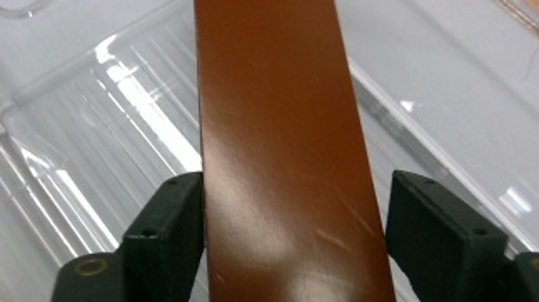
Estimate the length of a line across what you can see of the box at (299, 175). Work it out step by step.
True span ≈ 4.1 cm
Endpoints: (204, 181), (369, 171)
Apparent span = √((369 − 204)² + (181 − 171)²) = 165 px
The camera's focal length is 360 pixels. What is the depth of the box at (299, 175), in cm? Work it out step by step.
Depth = focal length × true span / apparent span = 360 × 4.1 / 165 = 8.9 cm
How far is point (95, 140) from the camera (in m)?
0.16
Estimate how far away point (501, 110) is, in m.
0.19
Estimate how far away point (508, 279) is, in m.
0.07
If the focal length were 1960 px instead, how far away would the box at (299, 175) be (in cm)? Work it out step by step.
Depth = focal length × true span / apparent span = 1960 × 4.1 / 165 = 48.7 cm
